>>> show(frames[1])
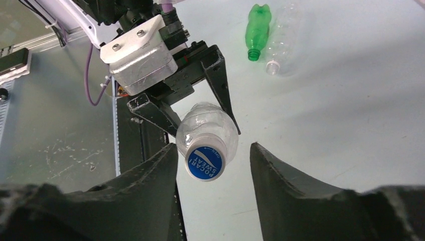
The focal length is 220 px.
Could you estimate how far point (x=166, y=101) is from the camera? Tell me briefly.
Roughly 25.7 cm.
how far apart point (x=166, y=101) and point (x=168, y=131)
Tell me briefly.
Somewhere around 3.8 cm.
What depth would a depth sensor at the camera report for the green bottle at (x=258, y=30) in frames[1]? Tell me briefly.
I'd say 53.8 cm.
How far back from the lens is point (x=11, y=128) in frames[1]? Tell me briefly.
About 61.1 cm from the camera.
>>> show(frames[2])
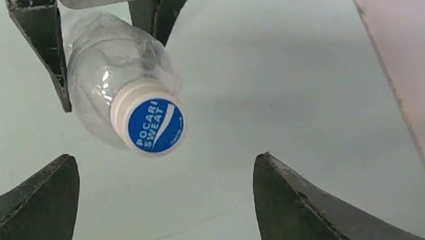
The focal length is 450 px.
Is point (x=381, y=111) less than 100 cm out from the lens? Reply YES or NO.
YES
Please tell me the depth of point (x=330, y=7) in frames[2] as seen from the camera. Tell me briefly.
About 79.2 cm from the camera.
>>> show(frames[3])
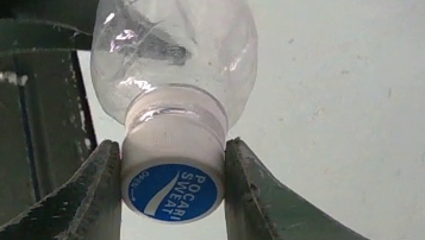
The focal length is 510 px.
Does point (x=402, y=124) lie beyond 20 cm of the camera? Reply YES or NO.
YES
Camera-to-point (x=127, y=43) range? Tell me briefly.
16.7 cm.
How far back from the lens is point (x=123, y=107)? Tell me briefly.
Close to 17.7 cm.
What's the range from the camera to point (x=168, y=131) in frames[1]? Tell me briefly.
I'd say 24.7 cm.
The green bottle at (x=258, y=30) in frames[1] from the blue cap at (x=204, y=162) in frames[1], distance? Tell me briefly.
Estimated: 47.7 cm.
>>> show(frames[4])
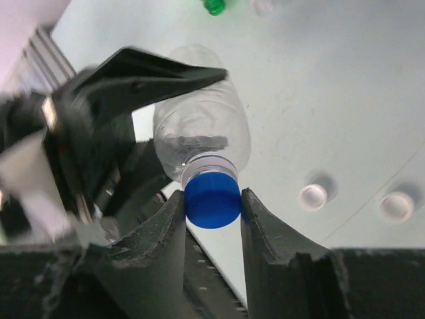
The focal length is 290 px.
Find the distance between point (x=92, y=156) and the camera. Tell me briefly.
It's about 16.4 cm away.
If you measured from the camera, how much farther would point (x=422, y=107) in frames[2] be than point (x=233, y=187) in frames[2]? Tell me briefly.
Point (x=422, y=107) in frames[2] is 19.0 cm farther back.
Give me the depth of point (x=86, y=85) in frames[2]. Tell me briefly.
Approximately 22.0 cm.
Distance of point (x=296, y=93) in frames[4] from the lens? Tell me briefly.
Close to 37.4 cm.
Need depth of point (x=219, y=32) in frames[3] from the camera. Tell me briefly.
16.7 cm or so.
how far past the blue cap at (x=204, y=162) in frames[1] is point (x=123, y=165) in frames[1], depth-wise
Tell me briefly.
Roughly 34.3 cm.
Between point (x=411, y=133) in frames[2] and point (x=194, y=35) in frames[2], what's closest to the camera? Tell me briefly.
That would be point (x=194, y=35) in frames[2].
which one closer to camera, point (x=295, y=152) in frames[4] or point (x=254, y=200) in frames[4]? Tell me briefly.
Point (x=254, y=200) in frames[4] is the nearer one.
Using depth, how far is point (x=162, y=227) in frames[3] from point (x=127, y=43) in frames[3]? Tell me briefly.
Straight line: 27.5 cm.
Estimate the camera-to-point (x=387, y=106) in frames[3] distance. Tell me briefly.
It's roughly 39.9 cm from the lens.
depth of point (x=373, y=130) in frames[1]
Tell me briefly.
I'd say 43.6 cm.
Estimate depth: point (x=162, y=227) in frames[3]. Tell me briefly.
Point (x=162, y=227) in frames[3] sits about 41.8 cm away.
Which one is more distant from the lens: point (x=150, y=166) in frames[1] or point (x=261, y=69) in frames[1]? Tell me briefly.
Looks like point (x=261, y=69) in frames[1].
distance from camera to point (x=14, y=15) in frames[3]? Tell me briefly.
18.9 cm, roughly.
